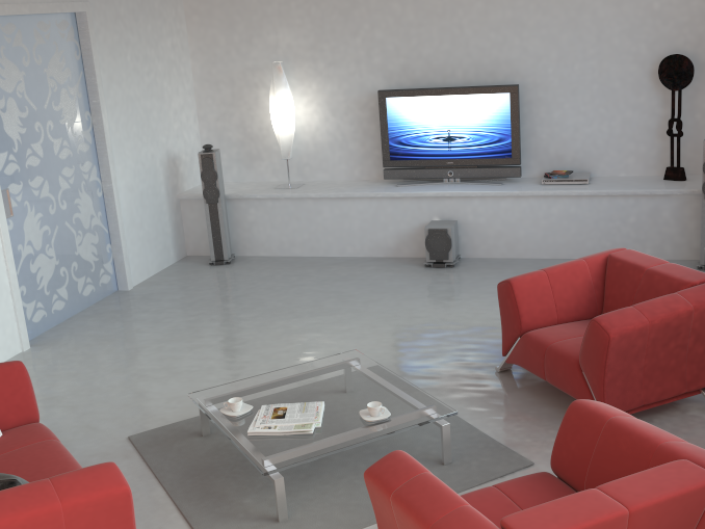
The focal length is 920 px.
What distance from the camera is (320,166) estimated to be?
31.4ft

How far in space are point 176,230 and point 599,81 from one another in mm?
4394

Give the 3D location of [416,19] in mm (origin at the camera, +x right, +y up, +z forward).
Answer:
(616, 2357, 8834)

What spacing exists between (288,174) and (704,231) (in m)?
4.05

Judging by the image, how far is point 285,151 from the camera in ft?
30.4

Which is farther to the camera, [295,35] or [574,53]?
[295,35]

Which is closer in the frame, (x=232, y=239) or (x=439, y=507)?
(x=439, y=507)

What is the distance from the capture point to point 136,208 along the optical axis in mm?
8702

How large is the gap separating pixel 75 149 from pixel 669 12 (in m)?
5.34

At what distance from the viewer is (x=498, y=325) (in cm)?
686

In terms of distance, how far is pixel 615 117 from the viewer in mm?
8524

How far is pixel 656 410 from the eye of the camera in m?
5.29

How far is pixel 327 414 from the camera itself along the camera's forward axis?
16.2 ft

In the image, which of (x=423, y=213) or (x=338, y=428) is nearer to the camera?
(x=338, y=428)

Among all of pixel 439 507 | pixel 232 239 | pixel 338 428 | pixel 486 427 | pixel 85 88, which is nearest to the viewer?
pixel 439 507

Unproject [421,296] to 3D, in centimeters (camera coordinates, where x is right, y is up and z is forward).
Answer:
(58, -27, 769)

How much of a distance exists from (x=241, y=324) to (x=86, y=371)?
1.27 m

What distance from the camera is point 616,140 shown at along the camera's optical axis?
8.58 m

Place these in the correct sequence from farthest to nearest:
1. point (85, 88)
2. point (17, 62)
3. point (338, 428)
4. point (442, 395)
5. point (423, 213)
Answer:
point (423, 213)
point (85, 88)
point (17, 62)
point (442, 395)
point (338, 428)

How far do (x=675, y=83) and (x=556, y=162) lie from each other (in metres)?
1.32

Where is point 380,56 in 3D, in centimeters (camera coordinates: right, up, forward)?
(27, 204, 904)

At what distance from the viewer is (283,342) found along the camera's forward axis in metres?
6.90

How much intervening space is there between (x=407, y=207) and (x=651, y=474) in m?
5.75
